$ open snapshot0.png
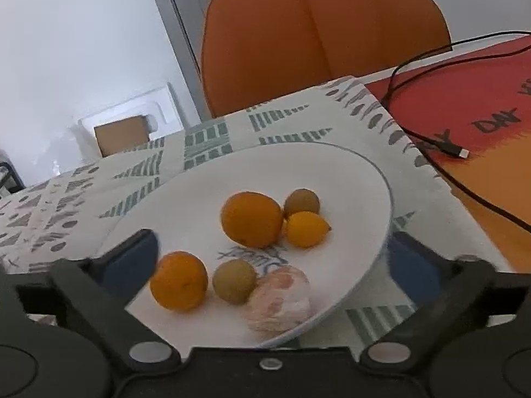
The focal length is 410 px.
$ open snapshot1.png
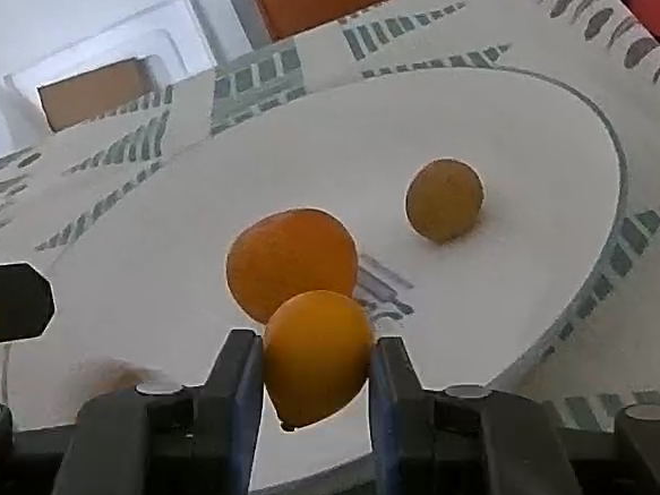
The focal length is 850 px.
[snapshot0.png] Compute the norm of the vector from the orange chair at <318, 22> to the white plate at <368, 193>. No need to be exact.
Best guess: 59 centimetres.
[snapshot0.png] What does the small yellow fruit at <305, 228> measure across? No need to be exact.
About 3 centimetres across.
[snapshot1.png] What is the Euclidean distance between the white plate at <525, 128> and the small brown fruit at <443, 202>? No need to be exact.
That's roughly 4 centimetres.
